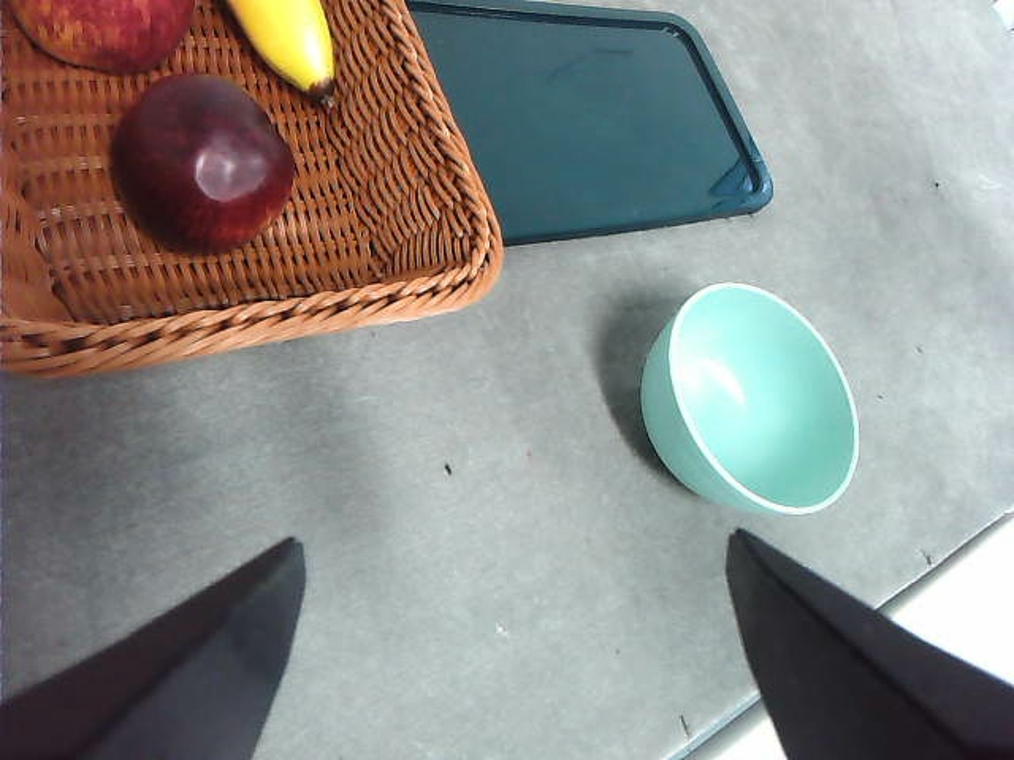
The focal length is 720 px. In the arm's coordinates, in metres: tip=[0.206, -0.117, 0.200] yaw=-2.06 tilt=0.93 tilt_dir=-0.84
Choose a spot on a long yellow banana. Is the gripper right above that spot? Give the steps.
Long yellow banana: pixel (287, 30)
Where the gripper would land: (320, 674)
Gap right in the image ≈ -0.058 m
Gap up in the image ≈ 0.251 m
Image right, in the arm's axes = (cos(yaw), sin(yaw)) = (cos(-2.06), sin(-2.06)) = (-0.470, -0.883)
Image up, in the arm's axes = (-sin(yaw), cos(yaw)) = (0.883, -0.470)
Move = gap right × image right + gap up × image up = -0.058 × (-0.470, -0.883) + 0.251 × (0.883, -0.470) = (0.249, -0.067) m
Target = tip + move = (0.206, -0.117) + (0.249, -0.067) = (0.455, -0.184) m
Length of the move = √(0.249² + (-0.067)²) = 0.258 m
Lined up (within 0.02 m)? 0.258 ≥ 0.02, so no
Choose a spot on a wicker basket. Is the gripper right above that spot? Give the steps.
Wicker basket: pixel (385, 236)
Where the gripper would land: (320, 674)
Gap right in the image ≈ 0.001 m
Gap up in the image ≈ 0.184 m
Image right, in the arm's axes = (cos(yaw), sin(yaw)) = (cos(-2.06), sin(-2.06)) = (-0.470, -0.883)
Image up, in the arm's axes = (-sin(yaw), cos(yaw)) = (0.883, -0.470)
Move = gap right × image right + gap up × image up = 0.001 × (-0.470, -0.883) + 0.184 × (0.883, -0.470) = (0.162, -0.087) m
Target = tip + move = (0.206, -0.117) + (0.162, -0.087) = (0.368, -0.204) m
Length of the move = √(0.162² + (-0.087)²) = 0.184 m
Lined up (within 0.02 m)? 0.184 ≥ 0.02, so no
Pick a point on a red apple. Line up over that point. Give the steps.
Red apple: pixel (202, 162)
Where the gripper would land: (320, 674)
Gap right in the image ≈ -0.075 m
Gap up in the image ≈ 0.153 m
Image right, in the arm's axes = (cos(yaw), sin(yaw)) = (cos(-2.06), sin(-2.06)) = (-0.470, -0.883)
Image up, in the arm's axes = (-sin(yaw), cos(yaw)) = (0.883, -0.470)
Move = gap right × image right + gap up × image up = -0.075 × (-0.470, -0.883) + 0.153 × (0.883, -0.470) = (0.170, -0.006) m
Target = tip + move = (0.206, -0.117) + (0.170, -0.006) = (0.376, -0.123) m
Length of the move = √(0.170² + (-0.006)²) = 0.170 m
Lined up already (within 0.02 m)? 0.170 ≥ 0.02, so no
